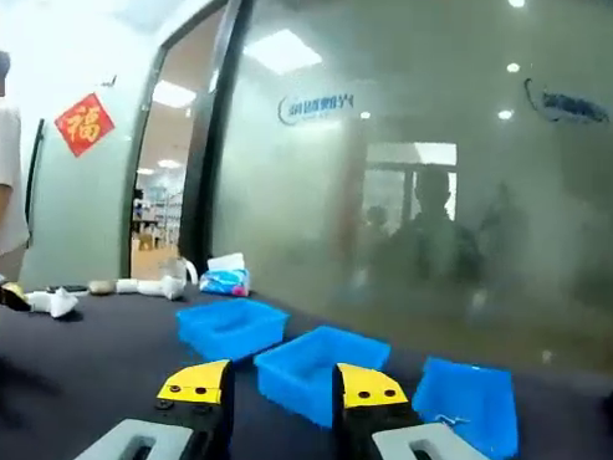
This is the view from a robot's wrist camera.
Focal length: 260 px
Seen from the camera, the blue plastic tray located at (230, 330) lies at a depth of 0.472 m.
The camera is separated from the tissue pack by 0.688 m.
